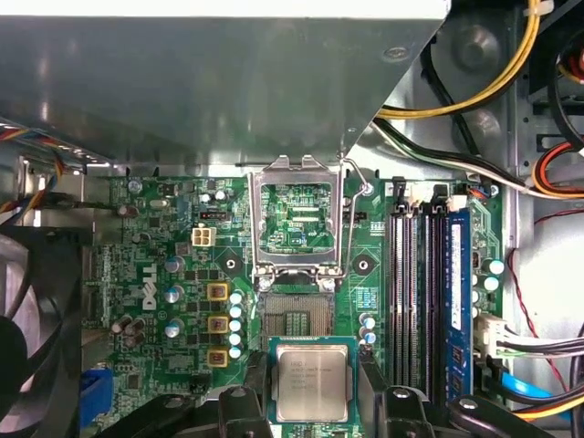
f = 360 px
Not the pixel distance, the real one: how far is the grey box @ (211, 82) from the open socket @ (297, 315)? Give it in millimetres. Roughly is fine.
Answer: 142 mm
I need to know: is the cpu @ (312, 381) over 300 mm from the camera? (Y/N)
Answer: N
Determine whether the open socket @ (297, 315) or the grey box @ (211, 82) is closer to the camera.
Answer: the grey box
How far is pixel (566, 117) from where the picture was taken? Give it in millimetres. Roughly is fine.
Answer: 148 mm
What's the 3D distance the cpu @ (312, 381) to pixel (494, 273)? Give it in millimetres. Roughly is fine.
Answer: 120 mm
